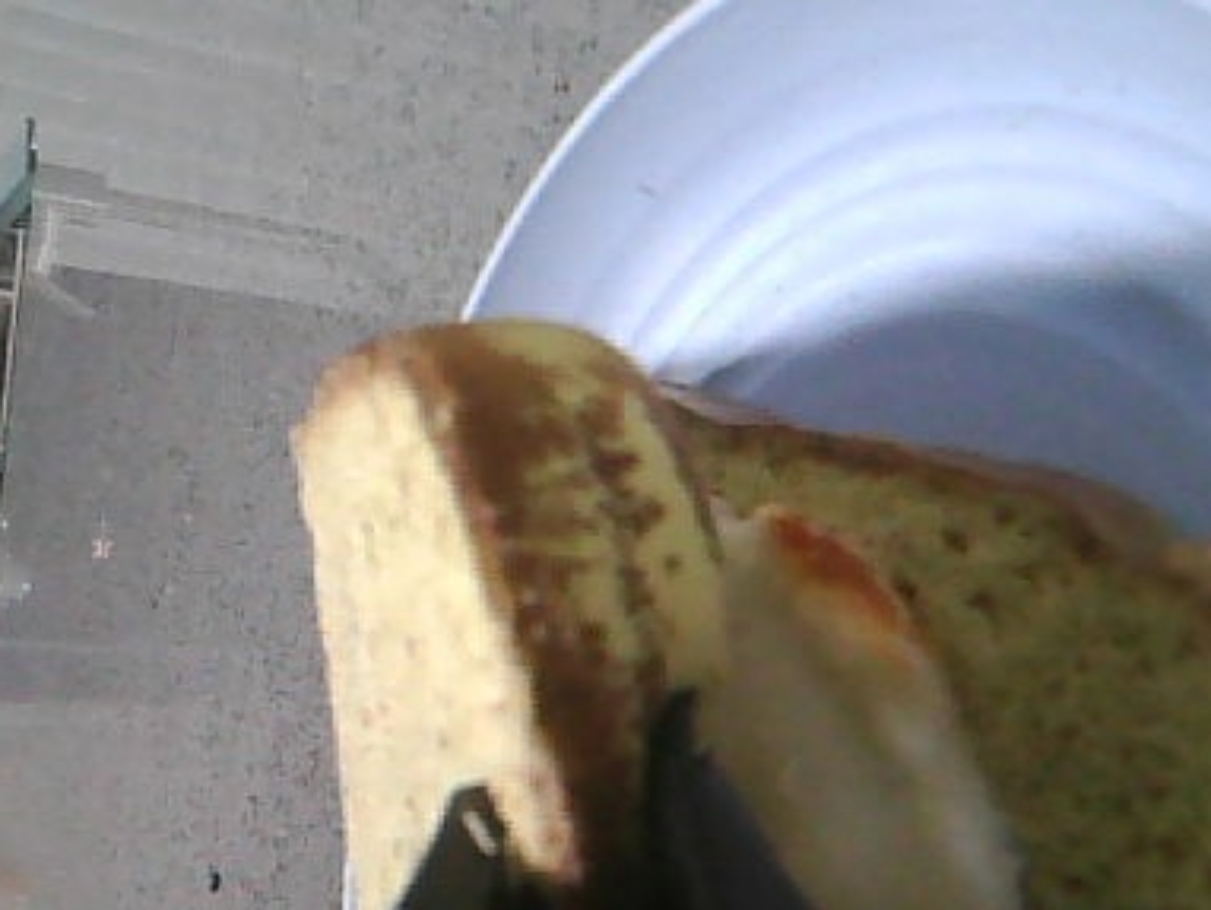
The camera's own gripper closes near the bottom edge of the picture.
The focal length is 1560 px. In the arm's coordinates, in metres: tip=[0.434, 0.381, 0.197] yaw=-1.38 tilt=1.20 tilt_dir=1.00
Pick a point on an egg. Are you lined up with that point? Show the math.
Egg: at (828, 699)
Spot straight below the gripper: (969, 907)
Offset right in the image ≈ -0.001 m
Offset up in the image ≈ 0.017 m
Image right, in the arm's axes = (cos(yaw), sin(yaw)) = (cos(-1.38), sin(-1.38)) = (0.190, -0.982)
Image up, in the arm's axes = (-sin(yaw), cos(yaw)) = (0.982, 0.190)
Move = offset right · image right + offset up · image up = -0.001 · (0.190, -0.982) + 0.017 · (0.982, 0.190) = (0.017, 0.004) m
Goal = tip + move = (0.434, 0.381) + (0.017, 0.004) = (0.451, 0.385) m
Distance to move = √(0.017² + 0.004²) = 0.017 m
Lined up (within 0.02 m)? 0.017 < 0.02, so yes
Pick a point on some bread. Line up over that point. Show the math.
Bread: at (477, 559)
Spot straight below the gripper: (969, 907)
Offset right in the image ≈ 0.014 m (measured parallel to the ground, though from here the point appears left of the landing spot)
Offset up in the image ≈ 0.021 m
Image right, in the arm's axes = (cos(yaw), sin(yaw)) = (cos(-1.38), sin(-1.38)) = (0.190, -0.982)
Image up, in the arm's axes = (-sin(yaw), cos(yaw)) = (0.982, 0.190)
Move = offset right · image right + offset up · image up = 0.014 · (0.190, -0.982) + 0.021 · (0.982, 0.190) = (0.023, -0.010) m
Goal = tip + move = (0.434, 0.381) + (0.023, -0.010) = (0.457, 0.371) m
Distance to move = √(0.023² + (-0.010)²) = 0.025 m
Lined up to begin with (within 0.02 m)? 0.025 ≥ 0.02, so no
